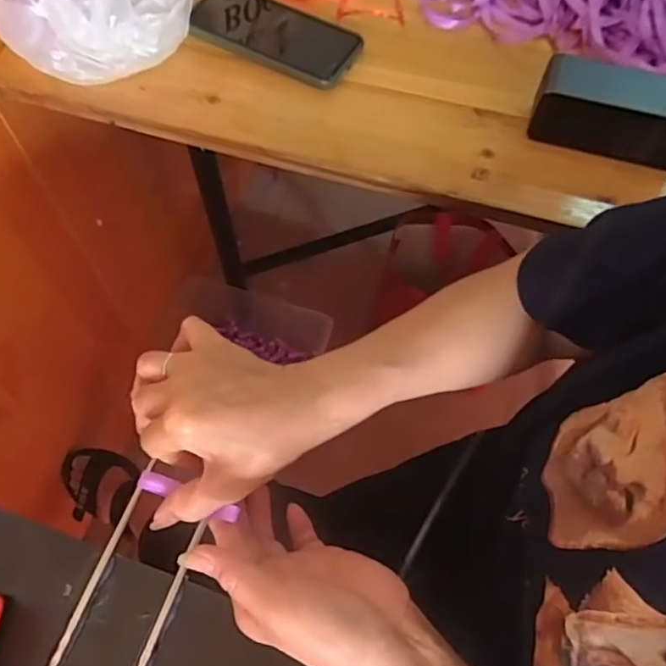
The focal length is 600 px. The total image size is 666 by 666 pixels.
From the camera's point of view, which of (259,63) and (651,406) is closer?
(651,406)

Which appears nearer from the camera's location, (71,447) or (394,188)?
(394,188)

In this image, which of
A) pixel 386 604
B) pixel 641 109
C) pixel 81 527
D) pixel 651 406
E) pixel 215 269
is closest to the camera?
pixel 651 406

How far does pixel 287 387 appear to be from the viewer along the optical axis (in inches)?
14.42

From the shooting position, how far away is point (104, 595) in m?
0.353

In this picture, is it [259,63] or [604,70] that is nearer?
[604,70]

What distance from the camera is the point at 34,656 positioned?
1.108ft

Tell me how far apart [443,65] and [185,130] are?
0.251 meters

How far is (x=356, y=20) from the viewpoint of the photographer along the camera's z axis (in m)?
0.587

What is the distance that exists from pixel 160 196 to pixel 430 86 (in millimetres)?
641

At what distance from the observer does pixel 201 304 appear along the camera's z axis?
3.989ft

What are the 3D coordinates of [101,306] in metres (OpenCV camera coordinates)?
(-0.377, -0.043, 0.969)

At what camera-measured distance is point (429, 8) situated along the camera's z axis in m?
0.616

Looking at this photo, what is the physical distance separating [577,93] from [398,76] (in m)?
0.165

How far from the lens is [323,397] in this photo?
36.5 cm

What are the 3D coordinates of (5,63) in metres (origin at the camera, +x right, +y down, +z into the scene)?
(-0.307, -0.252, 0.569)

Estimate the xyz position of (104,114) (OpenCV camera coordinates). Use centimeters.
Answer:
(-21.3, -20.3, 56.5)

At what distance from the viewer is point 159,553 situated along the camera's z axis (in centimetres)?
36.5

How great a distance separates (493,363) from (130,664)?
293 mm

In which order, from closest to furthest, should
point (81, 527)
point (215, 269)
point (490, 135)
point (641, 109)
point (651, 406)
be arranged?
point (651, 406) → point (641, 109) → point (490, 135) → point (81, 527) → point (215, 269)

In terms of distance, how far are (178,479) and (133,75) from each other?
0.397 m

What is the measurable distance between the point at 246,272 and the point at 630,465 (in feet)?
3.147

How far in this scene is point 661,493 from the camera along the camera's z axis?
0.909 ft
